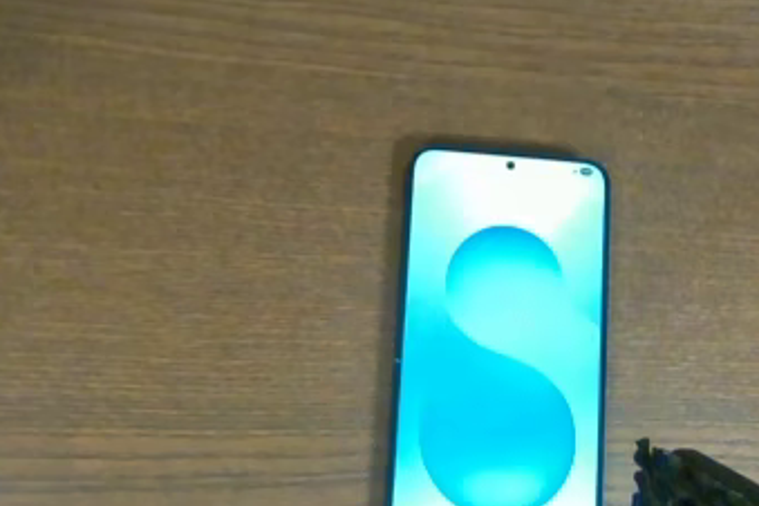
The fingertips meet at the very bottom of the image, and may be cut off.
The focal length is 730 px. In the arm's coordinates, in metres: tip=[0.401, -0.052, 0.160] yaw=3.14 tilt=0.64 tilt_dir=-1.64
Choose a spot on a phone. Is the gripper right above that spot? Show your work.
Phone: pixel (495, 451)
Spot straight below the gripper: (295, 403)
Offset right in the picture ≈ 0.070 m
Offset up in the picture ≈ -0.016 m
Picture right, in the arm's axes = (cos(yaw), sin(yaw)) = (cos(3.14), sin(3.14)) = (-1.000, 0.002)
Picture up, in the arm's axes = (-sin(yaw), cos(yaw)) = (-0.002, -1.000)
Move = offset right × picture right + offset up × picture up = 0.070 × (-1.000, 0.002) + (-0.016) × (-0.002, -1.000) = (-0.070, 0.016) m
Target = tip + move = (0.401, -0.052) + (-0.070, 0.016) = (0.331, -0.036) m
Length of the move = √((-0.070)² + 0.016²) = 0.072 m
Lined up (within 0.02 m)? 0.072 ≥ 0.02, so no
